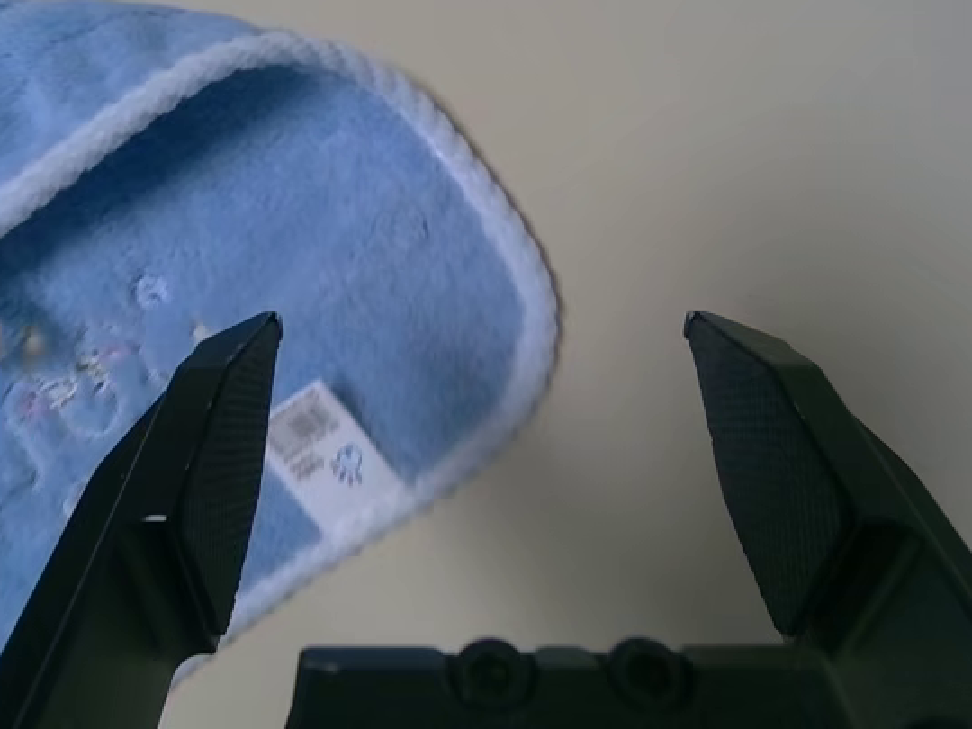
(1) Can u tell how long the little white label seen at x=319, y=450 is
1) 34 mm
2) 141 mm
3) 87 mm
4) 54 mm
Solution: 1
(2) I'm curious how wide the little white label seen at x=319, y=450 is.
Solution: 23 mm
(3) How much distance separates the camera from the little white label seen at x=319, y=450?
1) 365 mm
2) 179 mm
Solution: 2
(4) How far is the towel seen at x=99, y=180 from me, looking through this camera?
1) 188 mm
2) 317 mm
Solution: 1
